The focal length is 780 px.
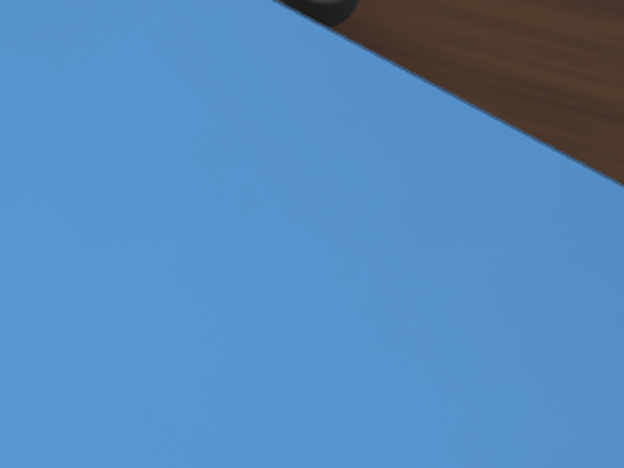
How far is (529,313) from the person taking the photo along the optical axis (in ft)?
0.520

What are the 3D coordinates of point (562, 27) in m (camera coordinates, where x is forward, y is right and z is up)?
(0.181, 0.059, 0.049)

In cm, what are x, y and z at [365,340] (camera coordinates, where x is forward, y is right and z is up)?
(15.7, 1.1, -2.1)

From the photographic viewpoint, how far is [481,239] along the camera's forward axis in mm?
158

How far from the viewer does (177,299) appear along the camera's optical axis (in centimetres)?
15.6

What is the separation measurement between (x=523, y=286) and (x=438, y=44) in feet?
0.199

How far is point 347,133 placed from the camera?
157mm

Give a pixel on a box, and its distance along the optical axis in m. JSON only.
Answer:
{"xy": [264, 278], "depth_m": 0.157}

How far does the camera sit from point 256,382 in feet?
0.515

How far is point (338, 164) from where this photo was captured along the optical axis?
15.7cm

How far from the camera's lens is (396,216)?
0.517 feet

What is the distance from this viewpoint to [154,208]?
0.512 ft
